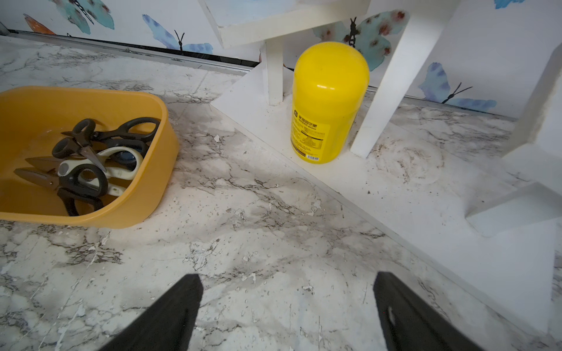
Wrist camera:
the marble tabletop at 258,212 distance from viewpoint - 25 centimeters
depth reading for the yellow canister at 330,103 - 18 centimeters
farther from lens, the point at 491,180 or the point at 189,72 - the point at 189,72
est. distance the point at 491,180 to the marble tabletop at 258,212 - 31 centimeters
the point at 140,310 depth estimate - 20 centimeters
farther item, the point at 256,206 vs the point at 88,62 - the point at 88,62
range the yellow canister at 330,103 to the point at 140,310 - 27 centimeters
the point at 227,97 observed depth - 33 centimeters
